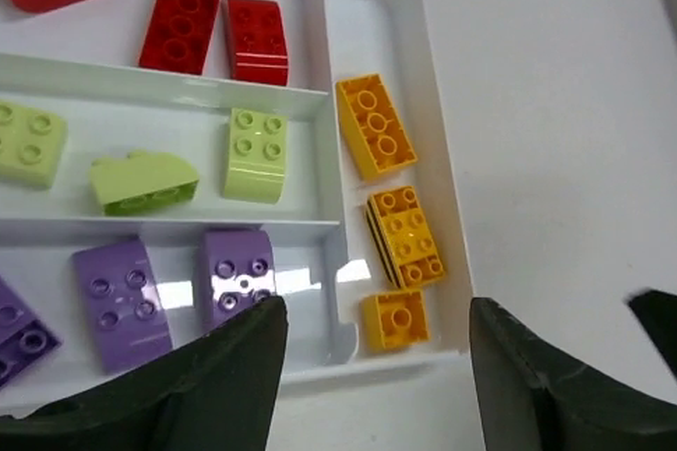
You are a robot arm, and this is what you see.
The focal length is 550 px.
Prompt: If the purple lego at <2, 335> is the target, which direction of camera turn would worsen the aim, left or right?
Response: Right

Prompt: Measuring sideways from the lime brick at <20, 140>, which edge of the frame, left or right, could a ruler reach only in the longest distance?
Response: Right

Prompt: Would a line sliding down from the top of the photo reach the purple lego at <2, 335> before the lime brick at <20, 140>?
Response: No

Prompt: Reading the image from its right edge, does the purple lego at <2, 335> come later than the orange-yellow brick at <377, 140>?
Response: Yes

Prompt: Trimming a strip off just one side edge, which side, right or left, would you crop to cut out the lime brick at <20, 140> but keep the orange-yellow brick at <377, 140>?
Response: Left

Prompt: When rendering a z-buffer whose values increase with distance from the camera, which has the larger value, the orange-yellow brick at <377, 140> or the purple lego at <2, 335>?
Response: The orange-yellow brick

